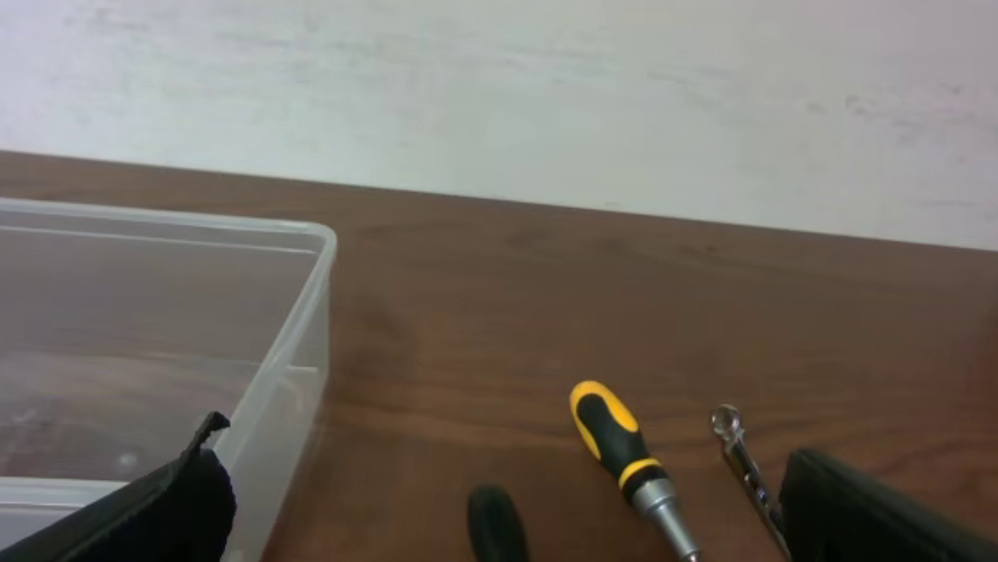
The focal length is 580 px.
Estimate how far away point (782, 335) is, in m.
0.444
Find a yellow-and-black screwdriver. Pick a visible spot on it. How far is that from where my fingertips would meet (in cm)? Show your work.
Where the fingertips would meet: at (498, 497), depth ~ 9.5 cm
Yellow-and-black screwdriver: at (605, 422), depth ~ 31.1 cm
Ahead = object depth - fingertip depth = 31.1 - 9.5 = 21.6 cm
Right of the fingertips ~ 5.7 cm
Down from the fingertips ~ 3.9 cm
Straight-line distance = sqrt(ahead**2 + right**2 + down**2) = sqrt(21.6**2 + 5.7**2 + 3.9**2) = 22.7 cm
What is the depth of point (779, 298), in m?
0.495
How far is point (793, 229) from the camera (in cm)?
62.0
